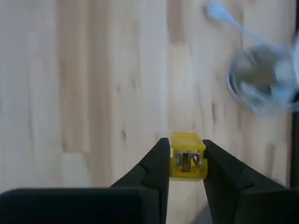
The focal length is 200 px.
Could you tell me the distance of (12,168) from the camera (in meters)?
0.345

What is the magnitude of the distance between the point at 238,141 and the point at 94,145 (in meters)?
0.246

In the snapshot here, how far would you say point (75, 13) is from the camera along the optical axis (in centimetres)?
33.2

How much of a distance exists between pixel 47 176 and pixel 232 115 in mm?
326

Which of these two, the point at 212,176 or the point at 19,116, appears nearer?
the point at 212,176

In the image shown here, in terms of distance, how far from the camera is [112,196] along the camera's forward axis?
0.119 feet

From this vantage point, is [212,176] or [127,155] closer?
[212,176]

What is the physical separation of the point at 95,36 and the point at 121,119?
140 millimetres

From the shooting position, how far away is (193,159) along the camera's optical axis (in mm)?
91

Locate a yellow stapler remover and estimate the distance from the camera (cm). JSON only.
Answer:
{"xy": [186, 160], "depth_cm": 9.1}

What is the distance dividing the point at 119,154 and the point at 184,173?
0.266 metres

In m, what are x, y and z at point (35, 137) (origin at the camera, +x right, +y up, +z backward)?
(-0.183, -0.042, -0.343)

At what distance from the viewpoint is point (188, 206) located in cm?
35.2

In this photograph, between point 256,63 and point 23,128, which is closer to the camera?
point 256,63

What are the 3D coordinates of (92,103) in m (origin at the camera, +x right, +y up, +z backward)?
(-0.091, 0.015, -0.340)

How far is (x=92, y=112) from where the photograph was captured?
341mm

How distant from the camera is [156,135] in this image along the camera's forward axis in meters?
0.344

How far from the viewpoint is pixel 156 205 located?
2.08 inches
